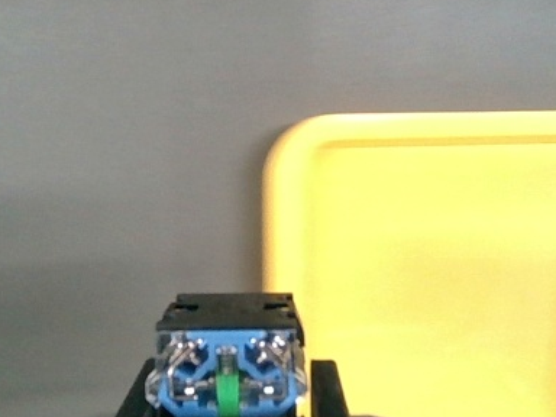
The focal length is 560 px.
How much extra depth does point (180,18) have over the black-blue button @ (229,384)?
Options: 363 mm | 184 mm | 715 mm | 1408 mm
Answer:
184 mm
Figure out whether point (225,354) or point (71,226) is nearer the camera.
Options: point (225,354) | point (71,226)
Answer:
point (225,354)
Which is more close to camera, point (162,338) or point (197,90)?
Options: point (197,90) | point (162,338)
Answer:
point (162,338)
How far is point (71,226) from the black-blue button @ (229,384)?
Options: 391 mm | 234 mm
Answer:
234 mm
